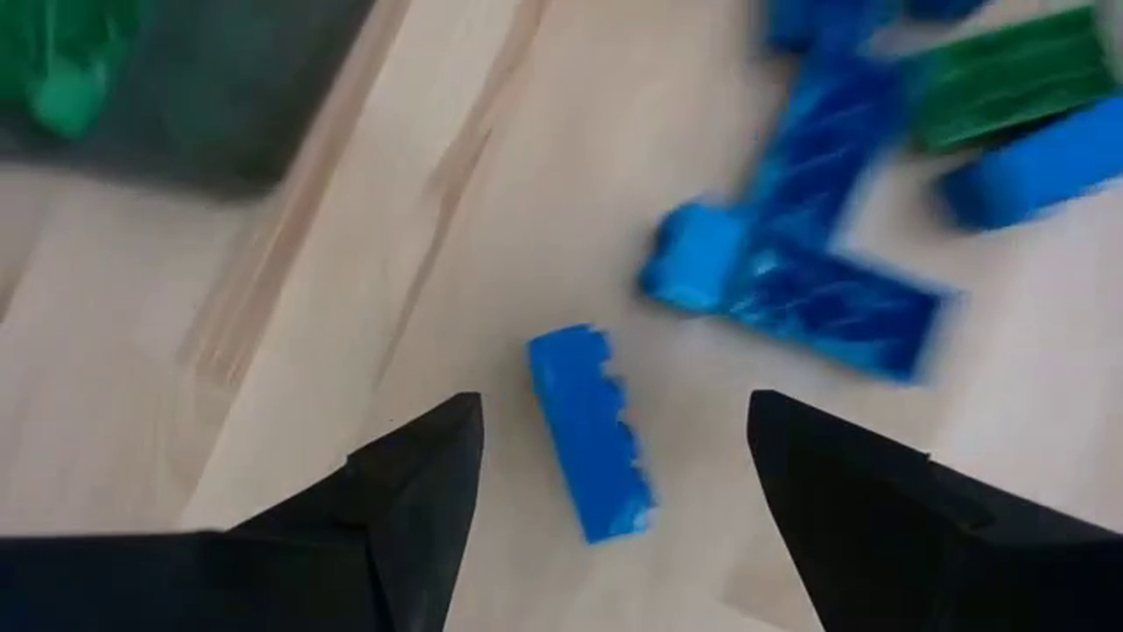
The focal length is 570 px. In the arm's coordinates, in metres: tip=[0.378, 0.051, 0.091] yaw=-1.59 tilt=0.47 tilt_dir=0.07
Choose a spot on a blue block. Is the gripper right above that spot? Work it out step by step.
Blue block: at (579, 394)
Spot straight below the gripper: (606, 401)
Error right in the picture: about -0.008 m
Error up in the picture: about 0.003 m
Picture right, in the arm's axes = (cos(yaw), sin(yaw)) = (cos(-1.59), sin(-1.59)) = (-0.019, -1.000)
Picture up, in the arm's axes = (-sin(yaw), cos(yaw)) = (1.000, -0.019)
Move = error right * picture right + error up * picture up = -0.008 * (-0.019, -1.000) + 0.003 * (1.000, -0.019) = (0.003, 0.008) m
Goal = tip + move = (0.378, 0.051) + (0.003, 0.008) = (0.381, 0.059) m
Distance to move = sqrt(0.003^2 + 0.008^2) = 0.009 m
Lined up (within 0.02 m)? 0.009 < 0.02, so yes
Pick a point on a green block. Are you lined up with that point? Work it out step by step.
Green block: at (1023, 72)
Spot straight below the gripper: (606, 401)
Error right in the picture: about 0.136 m
Error up in the picture: about 0.107 m
Picture right, in the arm's axes = (cos(yaw), sin(yaw)) = (cos(-1.59), sin(-1.59)) = (-0.019, -1.000)
Picture up, in the arm's axes = (-sin(yaw), cos(yaw)) = (1.000, -0.019)
Move = error right * picture right + error up * picture up = 0.136 * (-0.019, -1.000) + 0.107 * (1.000, -0.019) = (0.104, -0.138) m
Goal = tip + move = (0.378, 0.051) + (0.104, -0.138) = (0.482, -0.087) m
Distance to move = sqrt(0.104^2 + (-0.138)^2) = 0.173 m
Lined up (within 0.02 m)? 0.173 >= 0.02, so no
